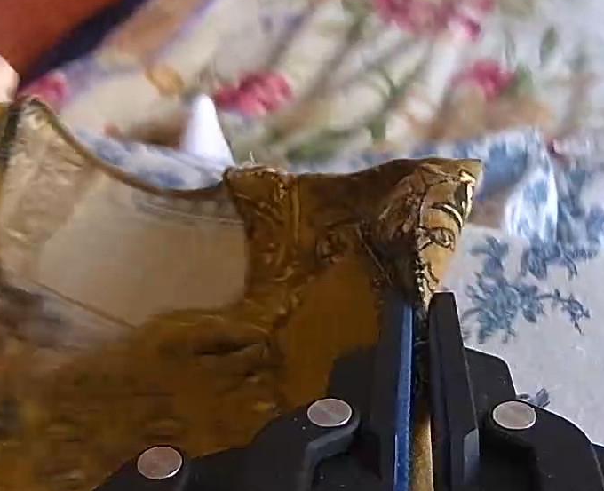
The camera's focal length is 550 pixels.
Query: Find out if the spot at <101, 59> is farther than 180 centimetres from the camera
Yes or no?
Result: no
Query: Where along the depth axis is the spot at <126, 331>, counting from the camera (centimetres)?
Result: About 22.3 centimetres from the camera.
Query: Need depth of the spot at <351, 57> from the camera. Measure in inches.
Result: Approximately 32.3 inches.
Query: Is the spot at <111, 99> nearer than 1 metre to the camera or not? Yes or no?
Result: yes
